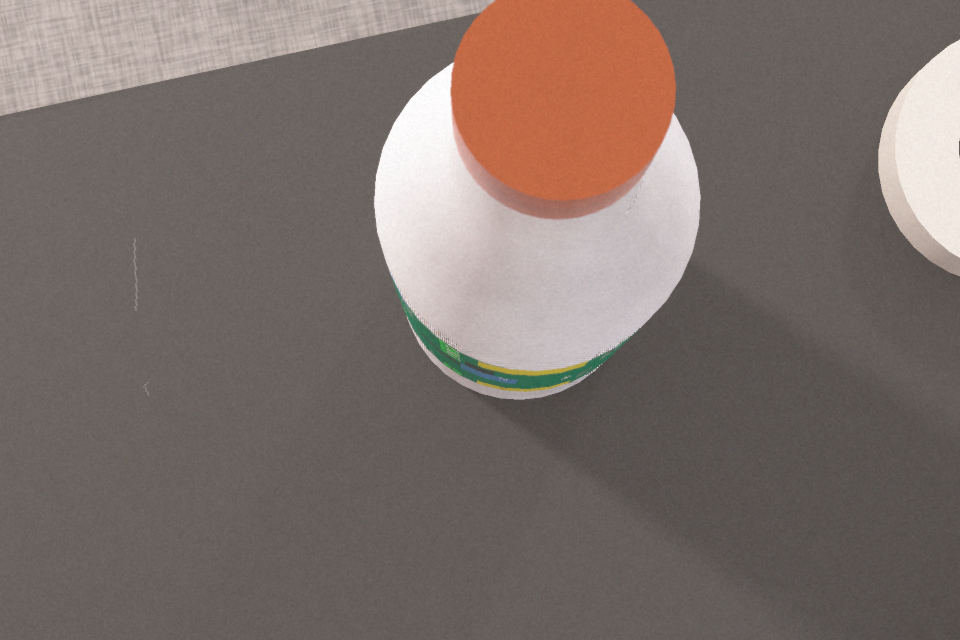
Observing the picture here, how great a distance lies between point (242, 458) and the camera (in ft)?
1.528

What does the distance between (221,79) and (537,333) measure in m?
0.187

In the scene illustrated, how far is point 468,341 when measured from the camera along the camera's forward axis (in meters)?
0.328

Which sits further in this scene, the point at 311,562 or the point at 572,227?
the point at 311,562

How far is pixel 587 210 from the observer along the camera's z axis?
25.1 centimetres

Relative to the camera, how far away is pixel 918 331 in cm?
47.0

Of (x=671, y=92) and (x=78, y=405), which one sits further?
(x=78, y=405)

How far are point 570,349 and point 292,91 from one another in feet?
0.574

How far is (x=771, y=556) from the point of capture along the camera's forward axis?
46.4 cm

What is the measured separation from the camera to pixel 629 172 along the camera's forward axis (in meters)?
0.239

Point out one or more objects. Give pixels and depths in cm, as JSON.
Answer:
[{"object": "bottle", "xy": [539, 195], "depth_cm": 23.9}]

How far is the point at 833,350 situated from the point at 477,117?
9.82 inches

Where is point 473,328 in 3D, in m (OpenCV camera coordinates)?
(-0.001, 0.002, 0.323)

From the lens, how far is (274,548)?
1.521 feet

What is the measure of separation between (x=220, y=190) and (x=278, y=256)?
23 millimetres

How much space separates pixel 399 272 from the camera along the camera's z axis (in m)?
0.328

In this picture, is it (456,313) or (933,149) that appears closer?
(456,313)

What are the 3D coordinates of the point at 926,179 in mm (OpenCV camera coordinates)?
(112, -35, 454)
